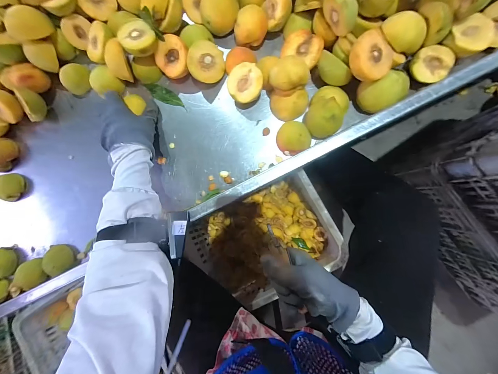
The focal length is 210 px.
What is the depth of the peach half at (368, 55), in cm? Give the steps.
Edges: (371, 29), (371, 82)
True size ≈ 7.9 cm
Size in pixels = 82 − 29 = 53 px
Distance = focal length × true size / size in pixels = 210 × 7.9 / 53 = 31.3 cm
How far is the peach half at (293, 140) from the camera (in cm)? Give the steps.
Edges: (275, 138), (311, 138)
True size ≈ 6.2 cm
Size in pixels = 311 − 275 = 36 px
Distance = focal length × true size / size in pixels = 210 × 6.2 / 36 = 36.2 cm
